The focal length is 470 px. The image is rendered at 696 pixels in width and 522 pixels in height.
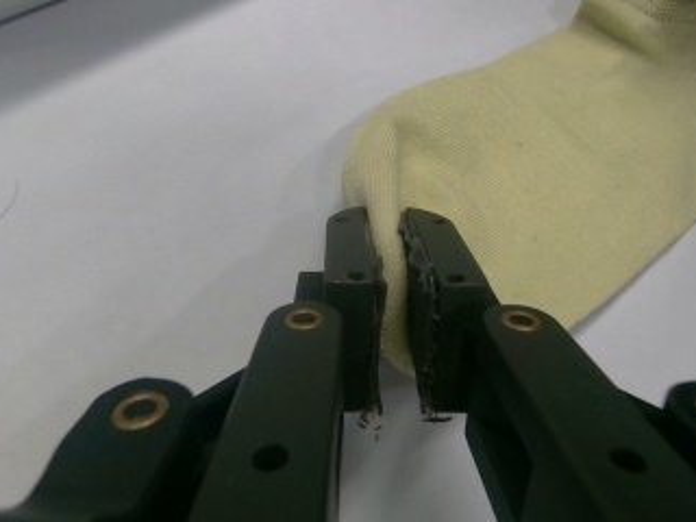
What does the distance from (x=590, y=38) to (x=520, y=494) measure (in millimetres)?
162

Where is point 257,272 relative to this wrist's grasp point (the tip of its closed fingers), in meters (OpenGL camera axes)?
(-0.034, -0.001, -0.008)

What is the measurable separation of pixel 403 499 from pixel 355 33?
141 mm

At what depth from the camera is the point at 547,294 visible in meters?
0.113

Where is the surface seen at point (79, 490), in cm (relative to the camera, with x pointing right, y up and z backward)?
(-2.8, -2.4, -4.9)

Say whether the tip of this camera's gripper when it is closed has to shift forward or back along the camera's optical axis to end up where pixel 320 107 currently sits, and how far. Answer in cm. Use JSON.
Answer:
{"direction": "forward", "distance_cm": 3.3}

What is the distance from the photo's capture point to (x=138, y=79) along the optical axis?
14.0 centimetres

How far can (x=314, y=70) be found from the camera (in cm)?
15.0

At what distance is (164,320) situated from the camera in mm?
111

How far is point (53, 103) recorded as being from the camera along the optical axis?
0.133m

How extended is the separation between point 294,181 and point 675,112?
127 millimetres

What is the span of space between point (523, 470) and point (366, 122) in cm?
8.3

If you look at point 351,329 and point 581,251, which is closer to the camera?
point 351,329

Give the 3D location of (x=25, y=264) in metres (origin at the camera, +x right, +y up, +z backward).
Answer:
(-0.077, -0.001, -0.113)

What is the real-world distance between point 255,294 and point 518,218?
0.228 ft

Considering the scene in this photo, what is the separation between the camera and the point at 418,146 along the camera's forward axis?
0.388 ft

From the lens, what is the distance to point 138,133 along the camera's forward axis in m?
0.132

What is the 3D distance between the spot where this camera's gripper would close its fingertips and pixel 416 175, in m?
0.025

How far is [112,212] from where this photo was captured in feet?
0.398

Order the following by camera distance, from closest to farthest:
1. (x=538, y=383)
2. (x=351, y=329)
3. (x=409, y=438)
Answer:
(x=538, y=383)
(x=351, y=329)
(x=409, y=438)

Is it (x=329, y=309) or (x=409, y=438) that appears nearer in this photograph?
(x=329, y=309)

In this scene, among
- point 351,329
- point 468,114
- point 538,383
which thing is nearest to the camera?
point 538,383

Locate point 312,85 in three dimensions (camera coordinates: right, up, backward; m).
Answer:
(-0.011, 0.055, -0.148)

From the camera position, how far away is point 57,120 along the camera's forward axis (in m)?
0.131

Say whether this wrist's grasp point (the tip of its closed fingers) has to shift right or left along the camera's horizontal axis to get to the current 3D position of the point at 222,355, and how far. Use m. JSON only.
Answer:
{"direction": "left", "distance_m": 0.040}

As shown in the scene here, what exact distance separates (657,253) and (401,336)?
87 mm
